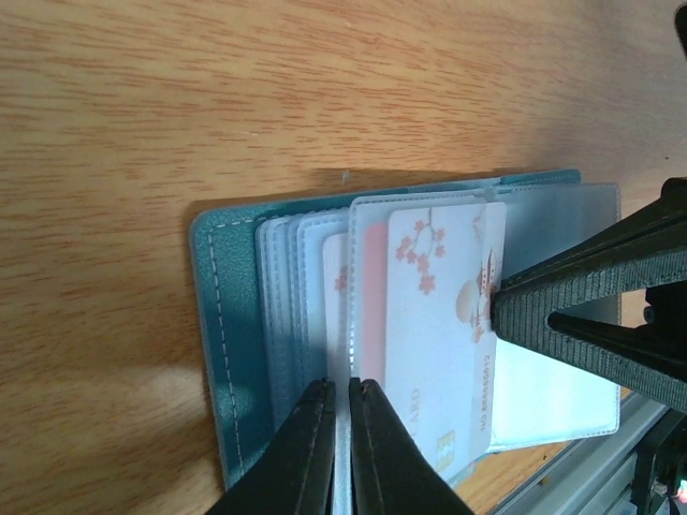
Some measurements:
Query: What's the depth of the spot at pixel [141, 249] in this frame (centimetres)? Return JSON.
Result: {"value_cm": 7.6}
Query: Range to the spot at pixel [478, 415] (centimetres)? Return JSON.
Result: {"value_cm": 13.5}
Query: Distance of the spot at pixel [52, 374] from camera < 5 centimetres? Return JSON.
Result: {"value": false}
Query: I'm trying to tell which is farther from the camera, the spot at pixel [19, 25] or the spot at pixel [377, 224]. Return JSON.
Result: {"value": "spot at pixel [377, 224]"}
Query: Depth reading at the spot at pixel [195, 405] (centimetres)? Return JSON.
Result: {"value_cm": 8.8}
